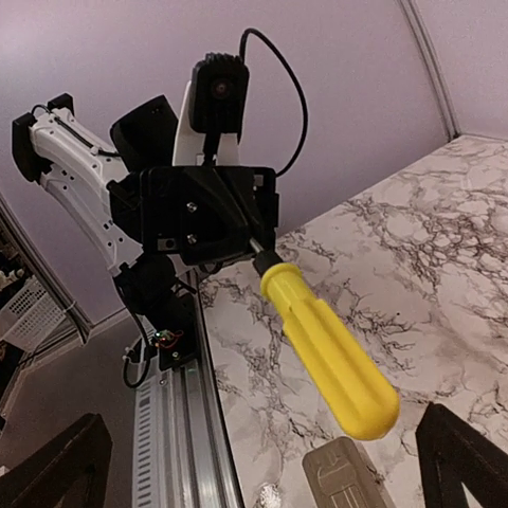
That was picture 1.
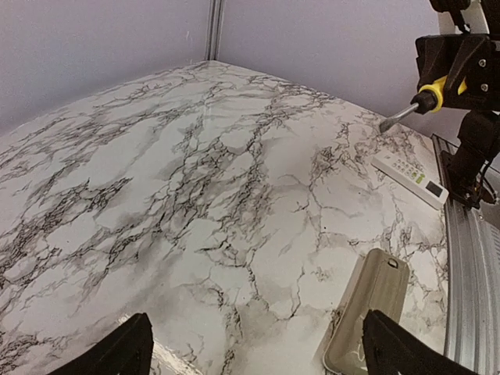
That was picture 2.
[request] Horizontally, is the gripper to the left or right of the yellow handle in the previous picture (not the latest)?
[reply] Left
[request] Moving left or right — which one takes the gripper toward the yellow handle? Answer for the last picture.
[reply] Right
